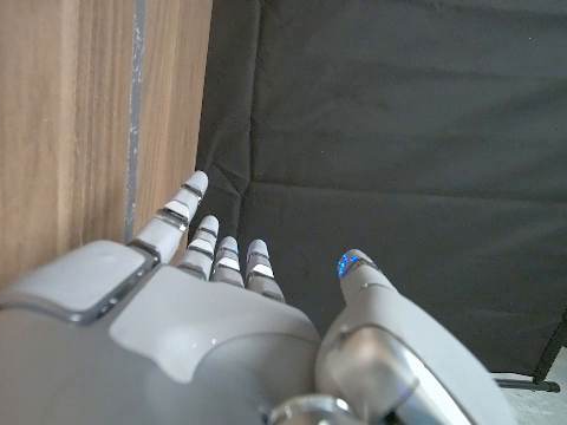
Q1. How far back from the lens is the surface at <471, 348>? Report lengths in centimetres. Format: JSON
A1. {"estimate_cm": 63.1}

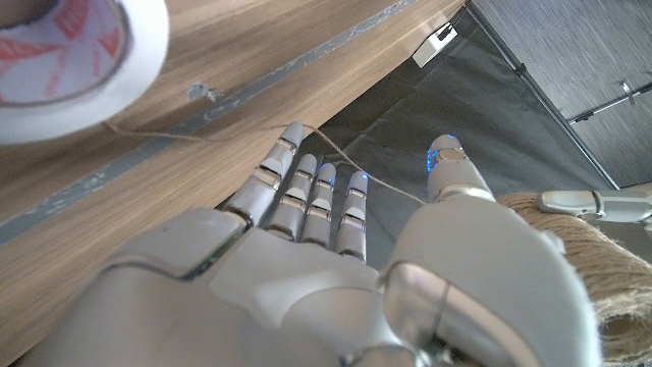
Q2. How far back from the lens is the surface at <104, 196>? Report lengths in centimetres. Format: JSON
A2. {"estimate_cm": 16.2}

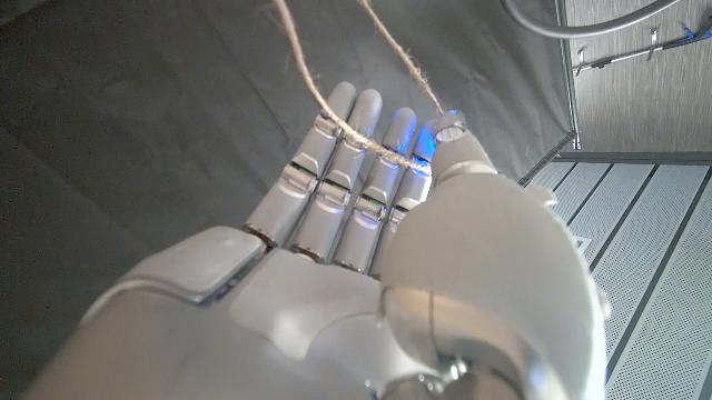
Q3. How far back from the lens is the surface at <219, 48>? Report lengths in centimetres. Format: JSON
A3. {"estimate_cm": 39.1}

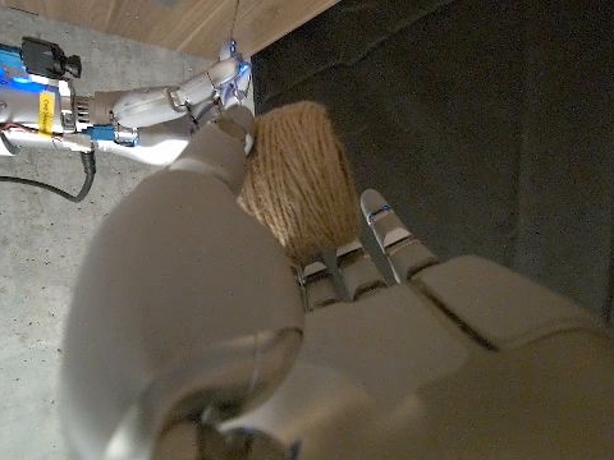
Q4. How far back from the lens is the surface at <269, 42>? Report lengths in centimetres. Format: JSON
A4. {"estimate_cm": 73.2}

